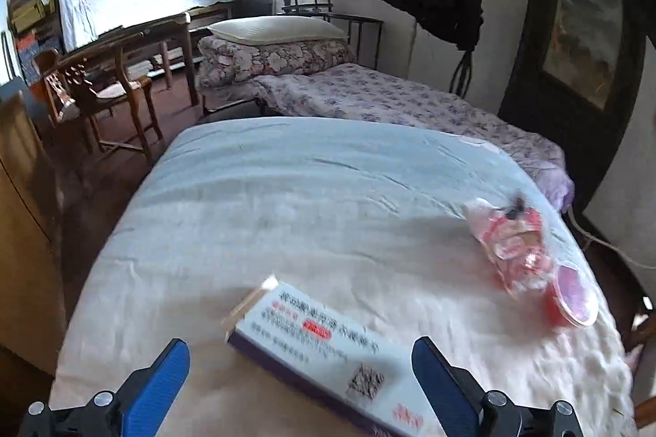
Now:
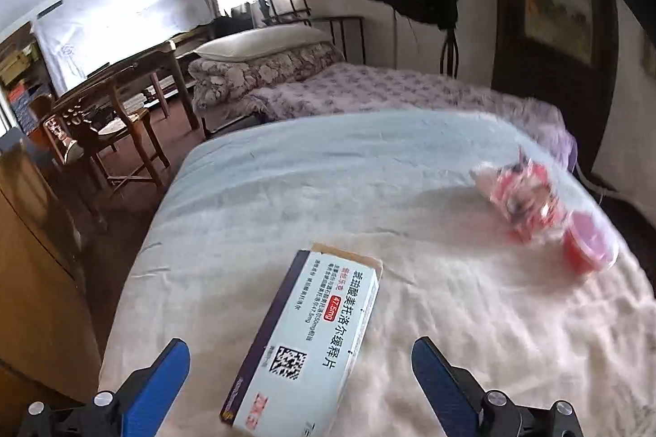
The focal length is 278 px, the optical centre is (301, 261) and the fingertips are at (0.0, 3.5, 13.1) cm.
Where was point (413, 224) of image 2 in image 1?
[393, 252]
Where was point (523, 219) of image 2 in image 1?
[508, 264]
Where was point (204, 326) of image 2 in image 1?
[165, 329]
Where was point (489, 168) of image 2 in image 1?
[482, 207]
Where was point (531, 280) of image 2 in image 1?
[504, 329]
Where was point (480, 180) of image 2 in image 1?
[471, 217]
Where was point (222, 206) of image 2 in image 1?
[201, 199]
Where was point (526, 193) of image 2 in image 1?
[516, 239]
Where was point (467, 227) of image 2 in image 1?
[449, 264]
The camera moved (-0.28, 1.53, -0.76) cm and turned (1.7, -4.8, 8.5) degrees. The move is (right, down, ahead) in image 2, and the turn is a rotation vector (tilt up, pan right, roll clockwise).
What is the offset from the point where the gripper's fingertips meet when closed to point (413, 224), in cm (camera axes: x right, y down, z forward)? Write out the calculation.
In image 1: (393, 252)
Lens distortion: too large to triangulate
Estimated depth ≈ 18.6 cm
Right of the camera ≈ 8.0 cm
Down from the camera ≈ -2.7 cm
Offset = (right, down, depth) − fingertips = (8.0, -2.7, 18.6) − (0.0, 3.5, 13.1) = (8.0, -6.2, 5.5) cm
Between the fingers? no
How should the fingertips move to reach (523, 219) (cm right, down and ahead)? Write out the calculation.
In image 1: (508, 264)
Lens distortion: too large to triangulate
Estimated depth ≈ 15.0 cm
Right of the camera ≈ 16.0 cm
Down from the camera ≈ -3.0 cm
Offset = (right, down, depth) − fingertips = (16.0, -3.0, 15.0) − (0.0, 3.5, 13.1) = (16.0, -6.5, 1.9) cm
Between the fingers? no
